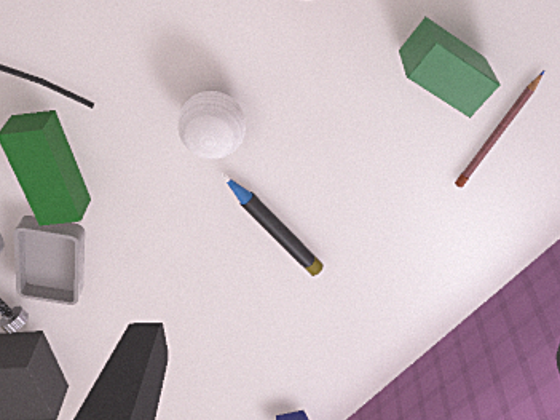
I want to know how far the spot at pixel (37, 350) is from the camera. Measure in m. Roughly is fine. 0.72m
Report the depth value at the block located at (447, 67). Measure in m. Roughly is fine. 0.47m
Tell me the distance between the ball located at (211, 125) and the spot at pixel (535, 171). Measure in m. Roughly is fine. 0.30m
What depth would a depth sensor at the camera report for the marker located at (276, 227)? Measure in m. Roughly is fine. 0.62m
